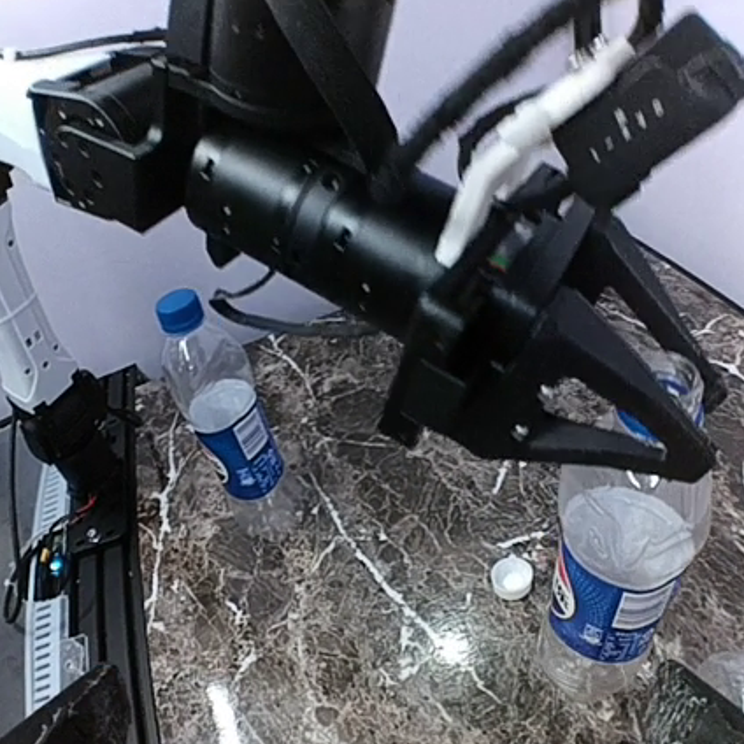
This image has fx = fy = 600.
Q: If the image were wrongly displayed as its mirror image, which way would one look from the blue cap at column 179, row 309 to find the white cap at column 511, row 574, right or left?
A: left
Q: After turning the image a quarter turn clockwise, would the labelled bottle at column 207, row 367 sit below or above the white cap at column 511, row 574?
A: above
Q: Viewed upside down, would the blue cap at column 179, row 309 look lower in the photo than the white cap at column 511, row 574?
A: yes
